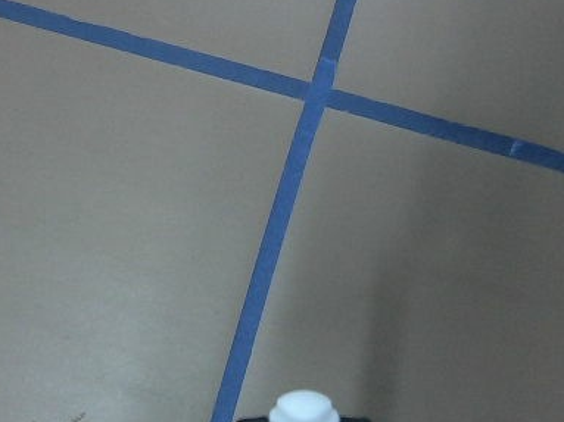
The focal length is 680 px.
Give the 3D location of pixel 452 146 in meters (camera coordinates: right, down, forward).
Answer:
(0.084, -0.032, 0.339)

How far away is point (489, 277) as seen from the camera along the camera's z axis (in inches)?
13.18

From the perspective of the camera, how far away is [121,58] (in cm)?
34.2

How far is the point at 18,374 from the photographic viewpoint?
33.0 cm

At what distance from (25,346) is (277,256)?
0.132 meters

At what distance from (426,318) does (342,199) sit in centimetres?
7.1

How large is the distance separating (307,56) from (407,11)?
0.055 m

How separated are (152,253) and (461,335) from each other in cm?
15.6

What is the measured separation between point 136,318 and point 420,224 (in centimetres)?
14.7

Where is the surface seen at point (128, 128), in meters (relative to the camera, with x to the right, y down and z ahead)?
(-0.077, -0.041, 0.339)

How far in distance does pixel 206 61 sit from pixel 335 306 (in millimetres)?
138

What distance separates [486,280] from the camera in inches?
13.18

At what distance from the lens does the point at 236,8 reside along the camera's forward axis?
34.4 centimetres

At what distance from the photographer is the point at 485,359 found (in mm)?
332

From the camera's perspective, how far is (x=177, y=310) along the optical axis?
33.3 centimetres

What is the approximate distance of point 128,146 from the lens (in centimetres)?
33.8

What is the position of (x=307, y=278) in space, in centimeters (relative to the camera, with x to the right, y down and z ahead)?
(1.2, 3.3, 33.4)

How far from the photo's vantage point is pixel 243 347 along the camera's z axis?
332 mm
